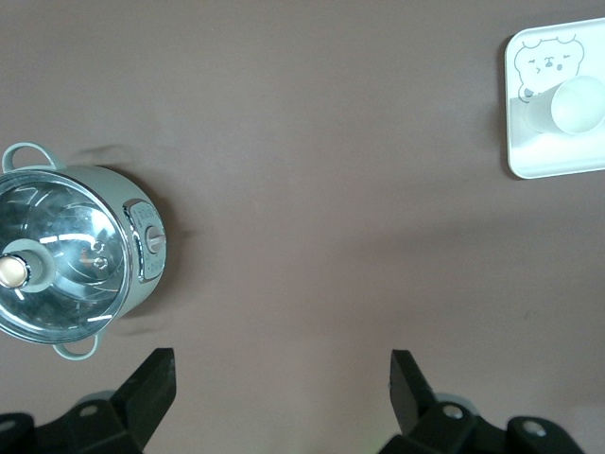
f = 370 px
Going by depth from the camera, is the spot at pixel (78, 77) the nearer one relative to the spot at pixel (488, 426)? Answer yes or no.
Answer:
no
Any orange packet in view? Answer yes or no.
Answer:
no
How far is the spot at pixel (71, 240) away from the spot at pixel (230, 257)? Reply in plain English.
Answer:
roughly 23.6 cm
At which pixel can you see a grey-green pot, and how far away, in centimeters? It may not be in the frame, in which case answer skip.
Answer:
(71, 256), 54.4 cm
